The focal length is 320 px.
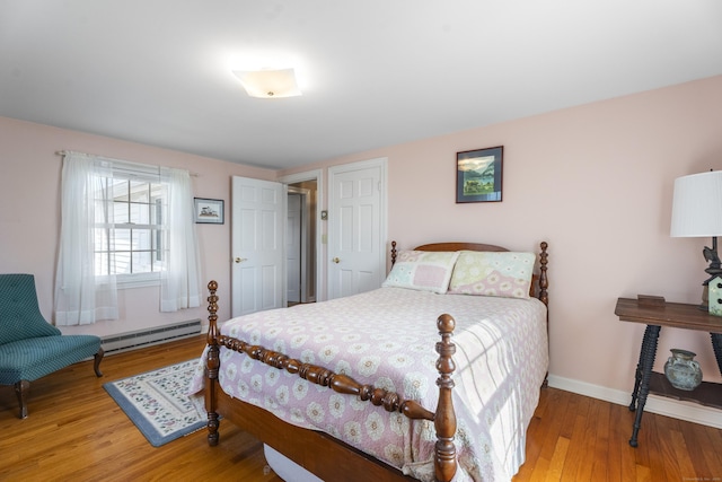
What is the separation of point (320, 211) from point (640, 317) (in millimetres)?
3369

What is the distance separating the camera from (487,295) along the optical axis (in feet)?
8.41

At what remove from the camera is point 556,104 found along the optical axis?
2.52 meters

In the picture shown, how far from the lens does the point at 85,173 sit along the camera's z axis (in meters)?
3.16

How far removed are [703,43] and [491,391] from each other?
2.16 m

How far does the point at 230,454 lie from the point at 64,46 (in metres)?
2.43

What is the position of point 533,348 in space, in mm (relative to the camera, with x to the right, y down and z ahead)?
(1121, 699, 2104)

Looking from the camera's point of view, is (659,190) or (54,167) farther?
(54,167)

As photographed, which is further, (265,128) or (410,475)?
(265,128)

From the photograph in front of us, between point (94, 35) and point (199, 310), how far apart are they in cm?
315

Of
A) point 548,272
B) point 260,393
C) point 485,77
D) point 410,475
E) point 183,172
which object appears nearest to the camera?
point 410,475

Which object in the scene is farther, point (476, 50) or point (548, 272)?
point (548, 272)

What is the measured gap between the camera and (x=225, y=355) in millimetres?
1817

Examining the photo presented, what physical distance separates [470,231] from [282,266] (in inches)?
115

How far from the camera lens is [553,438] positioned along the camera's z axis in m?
1.96

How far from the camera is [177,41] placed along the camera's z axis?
1718mm

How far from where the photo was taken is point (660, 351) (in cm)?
224

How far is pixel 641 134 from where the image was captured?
2.29m

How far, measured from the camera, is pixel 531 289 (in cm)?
269

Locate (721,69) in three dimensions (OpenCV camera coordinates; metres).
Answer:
(2.23, -1.06, 2.00)

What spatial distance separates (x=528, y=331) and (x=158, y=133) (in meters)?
3.69

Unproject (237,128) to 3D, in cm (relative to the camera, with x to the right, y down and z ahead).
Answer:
(-118, -108, 309)

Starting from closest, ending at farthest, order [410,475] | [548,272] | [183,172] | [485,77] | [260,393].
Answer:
[410,475] < [260,393] < [485,77] < [548,272] < [183,172]
